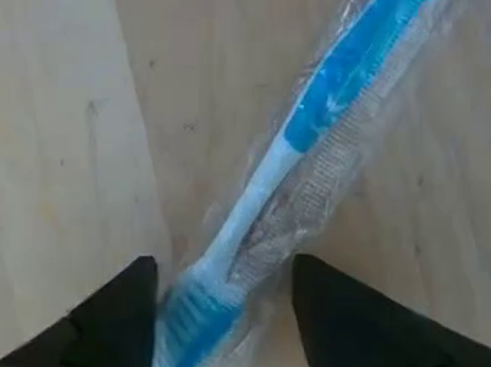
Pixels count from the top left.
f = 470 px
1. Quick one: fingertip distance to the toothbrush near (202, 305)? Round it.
1cm
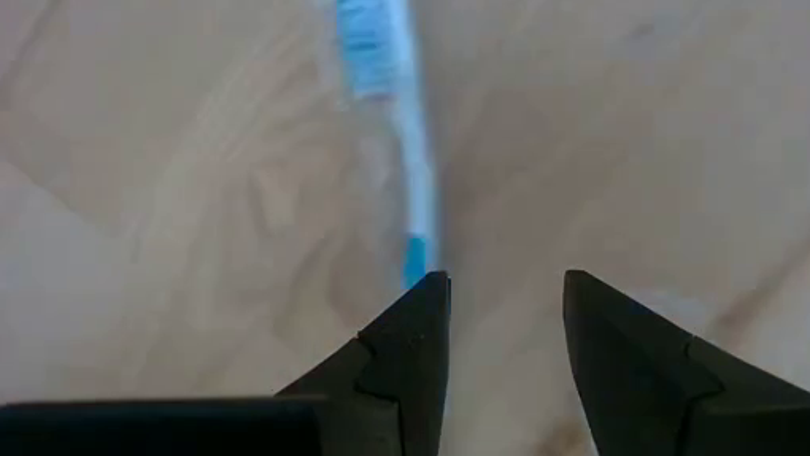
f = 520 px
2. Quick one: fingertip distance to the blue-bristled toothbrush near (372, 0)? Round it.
8cm
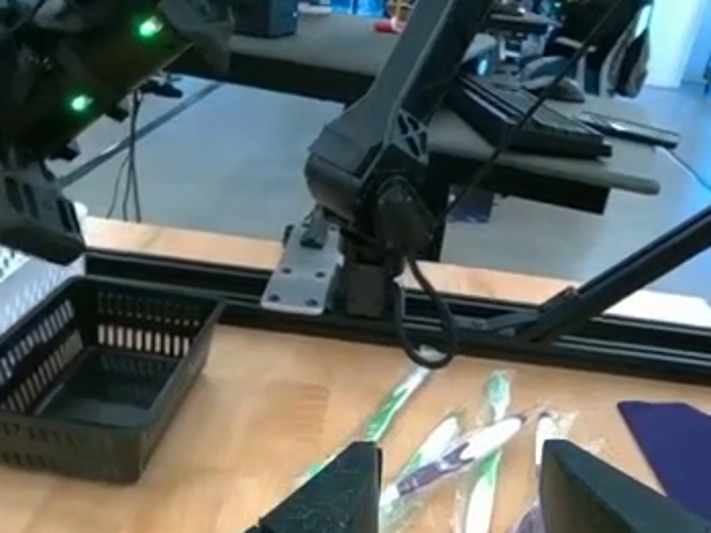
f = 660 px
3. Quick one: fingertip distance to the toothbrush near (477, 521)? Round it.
28cm
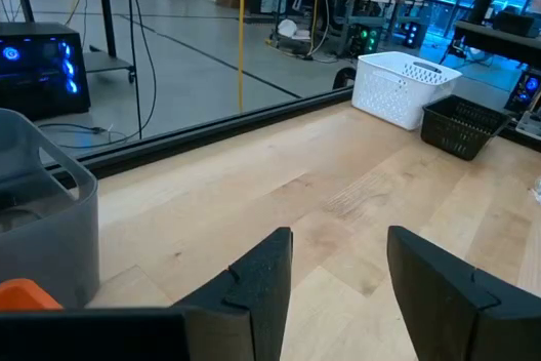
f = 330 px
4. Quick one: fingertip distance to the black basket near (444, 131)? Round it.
45cm
